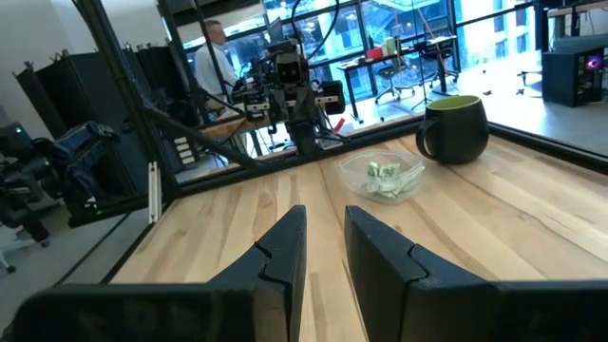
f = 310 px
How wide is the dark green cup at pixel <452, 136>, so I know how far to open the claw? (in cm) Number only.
11.3
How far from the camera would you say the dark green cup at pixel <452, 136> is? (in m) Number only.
0.506
